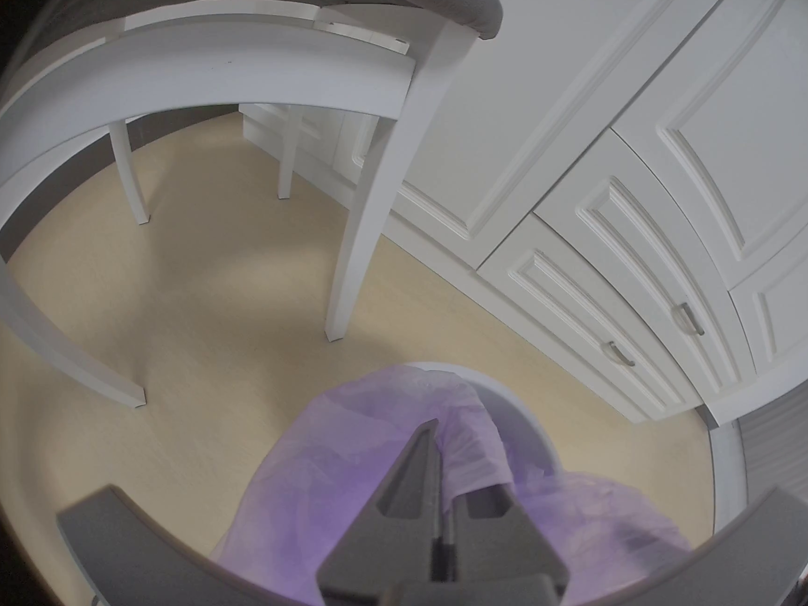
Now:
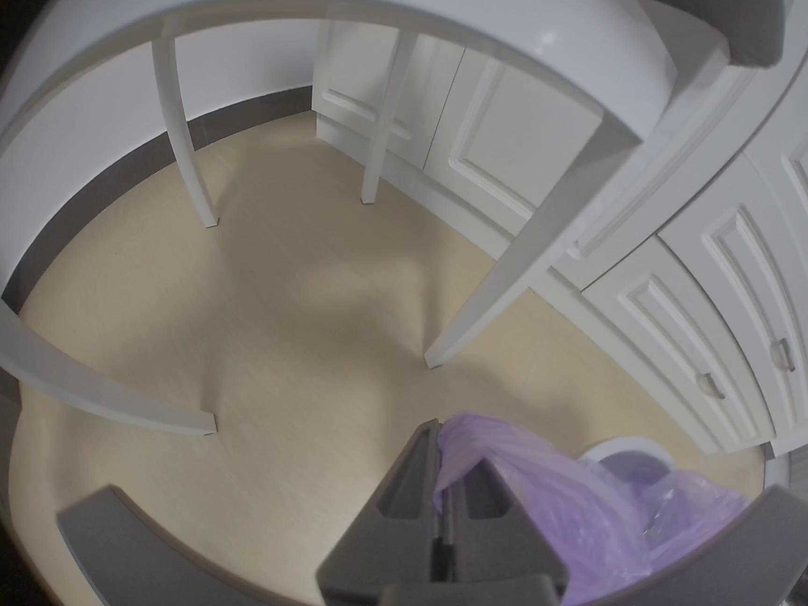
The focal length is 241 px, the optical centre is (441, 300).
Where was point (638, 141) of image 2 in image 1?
[394, 120]
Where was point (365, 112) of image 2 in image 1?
[280, 112]
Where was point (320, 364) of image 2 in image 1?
[232, 340]
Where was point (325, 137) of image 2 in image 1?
[250, 137]
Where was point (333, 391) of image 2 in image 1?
[243, 363]
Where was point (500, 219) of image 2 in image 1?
[398, 209]
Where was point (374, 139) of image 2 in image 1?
[285, 140]
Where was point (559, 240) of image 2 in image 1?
[369, 205]
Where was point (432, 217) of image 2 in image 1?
[343, 210]
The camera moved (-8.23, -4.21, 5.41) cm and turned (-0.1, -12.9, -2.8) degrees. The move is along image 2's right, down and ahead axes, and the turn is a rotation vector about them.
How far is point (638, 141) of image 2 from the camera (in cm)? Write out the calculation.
Match in image 1: (394, 120)
Lens distortion: too large to triangulate
Depth by eye ~ 7.6 cm
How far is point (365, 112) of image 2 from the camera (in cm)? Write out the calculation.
Match in image 1: (280, 112)
Lens distortion: too large to triangulate
Depth by eye ~ 43.6 cm
